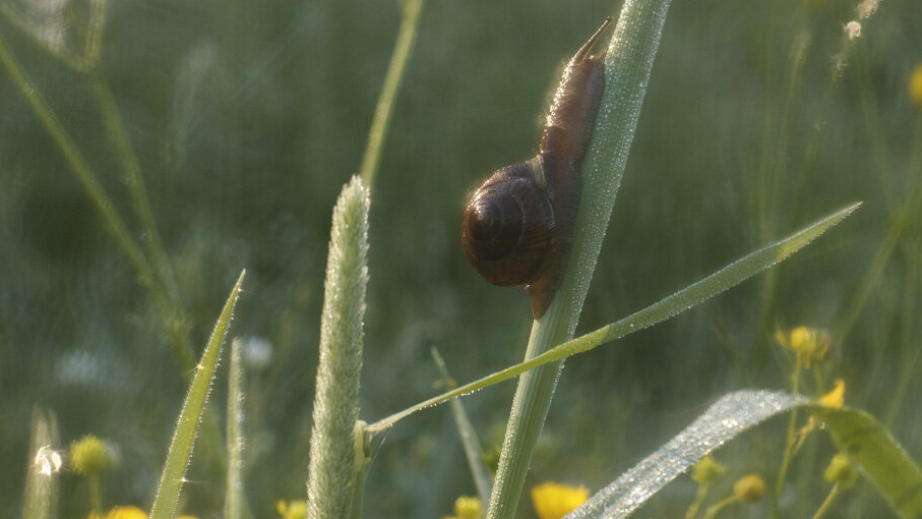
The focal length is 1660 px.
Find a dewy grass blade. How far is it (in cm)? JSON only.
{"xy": [642, 316], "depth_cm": 23.7}
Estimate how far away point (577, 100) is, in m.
0.270
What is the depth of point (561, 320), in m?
0.250
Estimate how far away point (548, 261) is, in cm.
25.5
